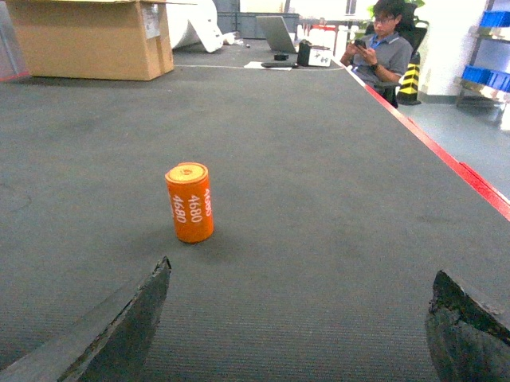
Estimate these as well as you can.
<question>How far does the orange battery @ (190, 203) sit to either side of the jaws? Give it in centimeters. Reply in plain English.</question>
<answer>Lining my fingers up with the orange battery @ (190, 203) takes a sideways move of 8.8 centimeters left.</answer>
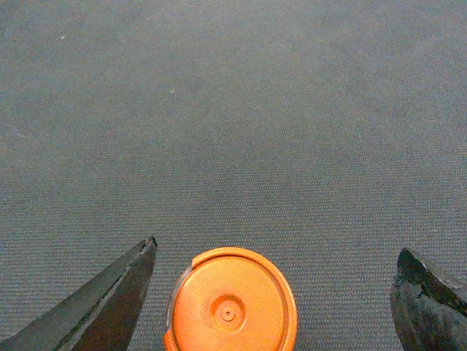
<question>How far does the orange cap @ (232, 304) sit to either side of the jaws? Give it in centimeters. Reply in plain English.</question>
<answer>Lining my fingers up with the orange cap @ (232, 304) takes a sideways move of 1.1 centimeters left.</answer>
